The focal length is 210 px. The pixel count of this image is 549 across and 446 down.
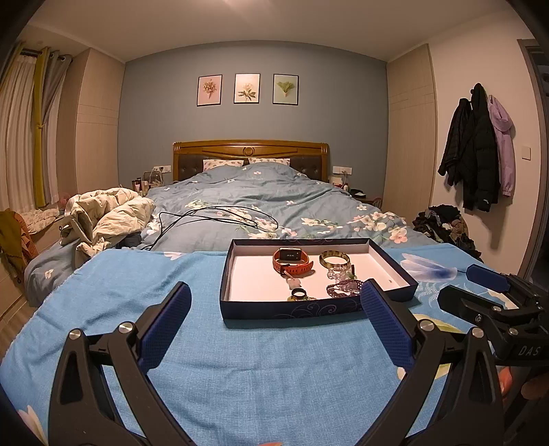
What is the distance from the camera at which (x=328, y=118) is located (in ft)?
7.41

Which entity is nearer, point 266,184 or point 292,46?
point 266,184

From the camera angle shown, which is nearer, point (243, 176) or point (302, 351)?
point (302, 351)

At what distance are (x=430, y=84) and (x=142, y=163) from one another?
137.48 inches

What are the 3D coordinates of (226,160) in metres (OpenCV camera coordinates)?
(-0.526, -0.669, 2.184)

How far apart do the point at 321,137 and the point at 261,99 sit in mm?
831

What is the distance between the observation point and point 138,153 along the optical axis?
222.2 centimetres

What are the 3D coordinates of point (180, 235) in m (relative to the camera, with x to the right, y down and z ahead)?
(-0.289, 0.040, 0.601)

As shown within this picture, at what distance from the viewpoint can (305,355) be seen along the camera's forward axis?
0.20 meters

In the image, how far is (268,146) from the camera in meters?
2.26

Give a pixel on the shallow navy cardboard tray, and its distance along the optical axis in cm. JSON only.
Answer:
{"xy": [292, 308], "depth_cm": 25.0}

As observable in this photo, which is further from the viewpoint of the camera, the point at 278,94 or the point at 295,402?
the point at 278,94

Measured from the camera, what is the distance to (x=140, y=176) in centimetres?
231.8

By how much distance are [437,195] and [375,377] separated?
2.07 meters

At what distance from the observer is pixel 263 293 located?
0.998 feet

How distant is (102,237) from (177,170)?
1.90 m

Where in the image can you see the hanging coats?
(480, 154)

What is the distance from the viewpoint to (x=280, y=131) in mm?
2286

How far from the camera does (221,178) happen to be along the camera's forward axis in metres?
1.92
